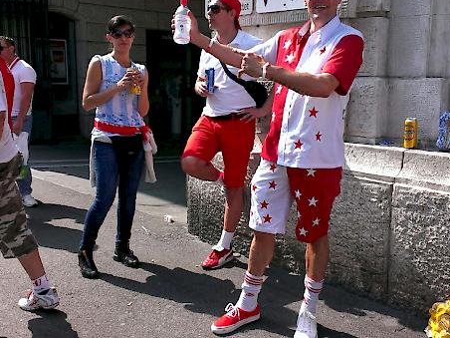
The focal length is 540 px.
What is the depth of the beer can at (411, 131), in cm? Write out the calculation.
Edges: (411, 117), (410, 149)
Physical size: about 20.8 cm
Apparent size = sqrt((411 - 410)^2 + (149 - 117)^2) = 32 px
Depth = focal length * physical size / apparent size = 540 * 20.8 / 32 = 351.0 cm
